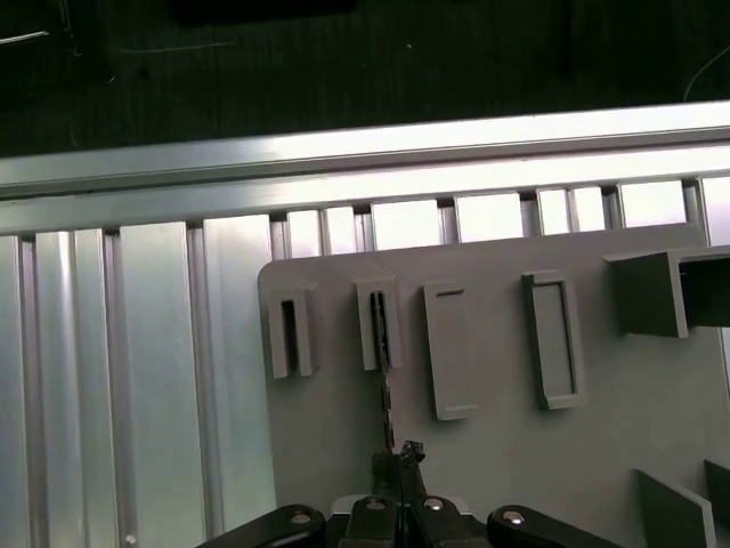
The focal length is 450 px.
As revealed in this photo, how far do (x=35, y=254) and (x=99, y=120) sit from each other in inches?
38.94

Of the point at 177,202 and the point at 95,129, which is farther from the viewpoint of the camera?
the point at 95,129

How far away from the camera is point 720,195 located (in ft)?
0.708

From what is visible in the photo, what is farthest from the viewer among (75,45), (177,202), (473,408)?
(75,45)

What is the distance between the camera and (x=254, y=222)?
0.694 ft

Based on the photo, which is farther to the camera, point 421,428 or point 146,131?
point 146,131

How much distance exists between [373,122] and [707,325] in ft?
3.049

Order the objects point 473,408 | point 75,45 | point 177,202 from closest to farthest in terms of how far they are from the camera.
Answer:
point 473,408
point 177,202
point 75,45

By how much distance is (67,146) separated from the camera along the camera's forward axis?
1.023m

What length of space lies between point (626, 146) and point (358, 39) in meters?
0.975

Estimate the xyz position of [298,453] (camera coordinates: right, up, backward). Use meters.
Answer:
(-0.029, -0.077, -0.200)

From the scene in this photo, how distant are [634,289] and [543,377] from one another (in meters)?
0.053

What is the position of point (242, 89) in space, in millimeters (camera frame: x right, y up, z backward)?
(-276, 435, -1028)

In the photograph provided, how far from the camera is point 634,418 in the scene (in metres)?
0.202

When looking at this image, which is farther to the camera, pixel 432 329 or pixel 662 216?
pixel 662 216

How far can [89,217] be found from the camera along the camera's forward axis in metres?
0.211

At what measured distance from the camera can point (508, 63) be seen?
105.3cm

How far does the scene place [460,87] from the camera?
1.045 m

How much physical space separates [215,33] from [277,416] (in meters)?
1.086

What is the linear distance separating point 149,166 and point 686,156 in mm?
257

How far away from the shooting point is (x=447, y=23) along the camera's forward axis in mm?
1057

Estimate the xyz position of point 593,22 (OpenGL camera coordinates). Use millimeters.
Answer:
(552, 618, -1071)

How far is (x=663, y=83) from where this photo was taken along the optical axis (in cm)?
107.0
